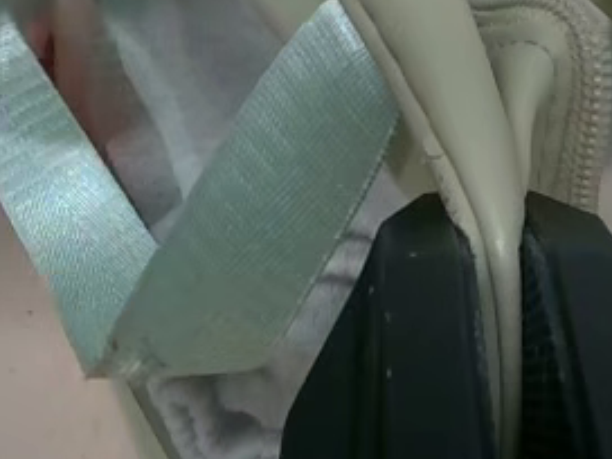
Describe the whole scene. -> Black gripper jaws at the lower right hold a fold of glossy beige material with a stitched or ribbed part behind it. To the left, a shiny pale green strap bends into a V shape over greyish, partly see-through material. A plain pinkish surface shows at the lower left.
Checking: how far is the spot at pixel (266, 203) from my camera right now? -> approx. 4 inches
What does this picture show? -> A close-up of dark gripper jaws pinching a smooth beige piece of material, next to a shiny, folded pale green strap.
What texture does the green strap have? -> Fine woven ridges
What's the depth of the spot at pixel (358, 43) in this frame? -> approx. 4 inches
Where along the depth axis is the spot at pixel (552, 185), counting from the camera? -> approx. 4 inches
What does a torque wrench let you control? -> How tightly a fastener is turned
How far from the camera would you say the point located at (586, 97) is? -> approx. 4 inches
